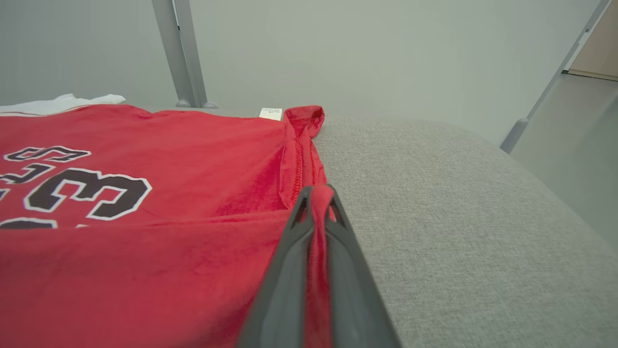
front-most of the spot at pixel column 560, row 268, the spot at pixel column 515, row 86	The spot at pixel column 560, row 268.
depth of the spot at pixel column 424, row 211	0.199 metres.
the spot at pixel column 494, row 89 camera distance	0.650 metres.
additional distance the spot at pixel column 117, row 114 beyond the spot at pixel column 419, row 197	0.052 metres.
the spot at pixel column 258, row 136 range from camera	0.252 metres.
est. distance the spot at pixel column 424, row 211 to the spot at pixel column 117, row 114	0.335 metres.
